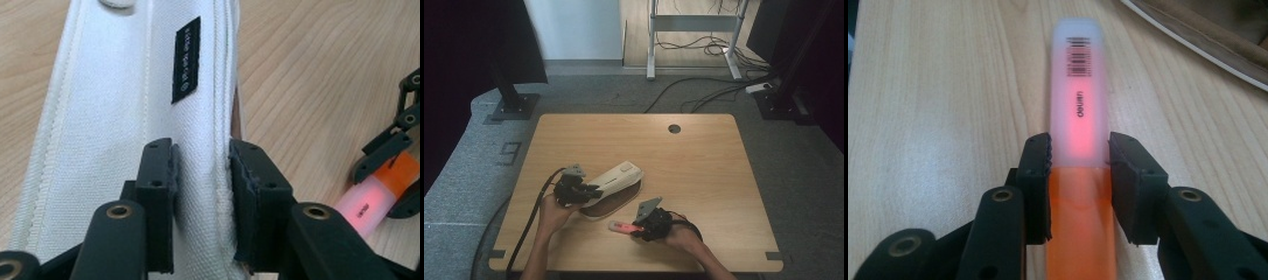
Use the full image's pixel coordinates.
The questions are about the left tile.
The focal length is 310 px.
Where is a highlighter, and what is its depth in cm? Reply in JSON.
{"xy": [378, 195], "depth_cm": 18.7}
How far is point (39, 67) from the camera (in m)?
0.193
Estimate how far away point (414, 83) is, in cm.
17.5
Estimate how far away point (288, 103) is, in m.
0.228
